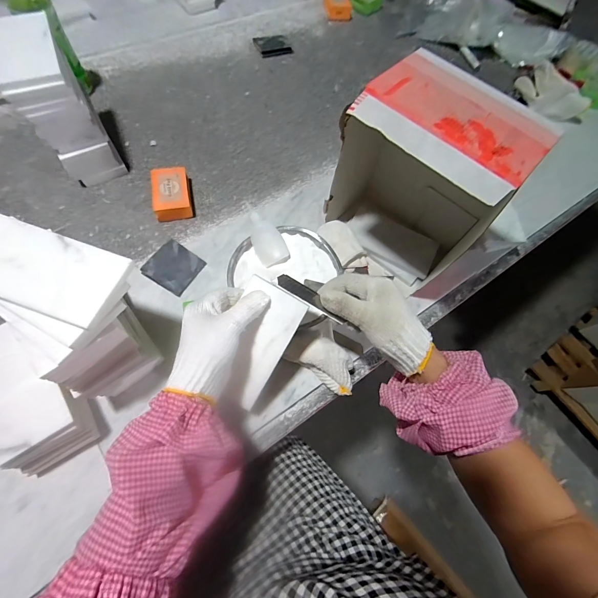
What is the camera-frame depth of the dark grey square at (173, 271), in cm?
47.4
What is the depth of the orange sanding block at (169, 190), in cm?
53.9
